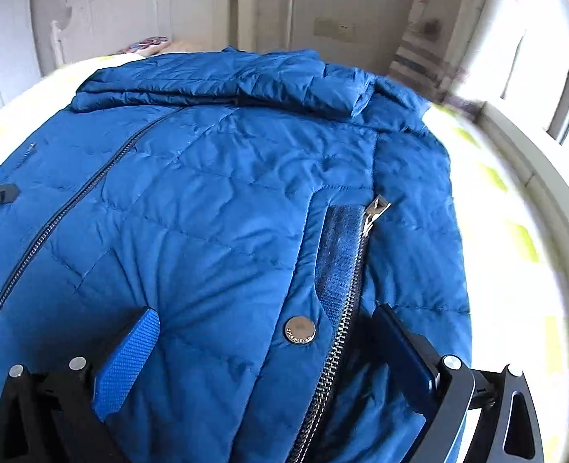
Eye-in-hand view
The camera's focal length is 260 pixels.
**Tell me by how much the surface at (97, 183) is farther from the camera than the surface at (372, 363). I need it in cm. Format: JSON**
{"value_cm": 5.0}

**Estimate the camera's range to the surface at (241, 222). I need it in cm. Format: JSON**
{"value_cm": 13.8}

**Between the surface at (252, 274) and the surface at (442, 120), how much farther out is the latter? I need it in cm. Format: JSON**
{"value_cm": 23.0}

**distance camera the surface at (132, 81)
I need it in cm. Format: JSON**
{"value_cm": 24.0}

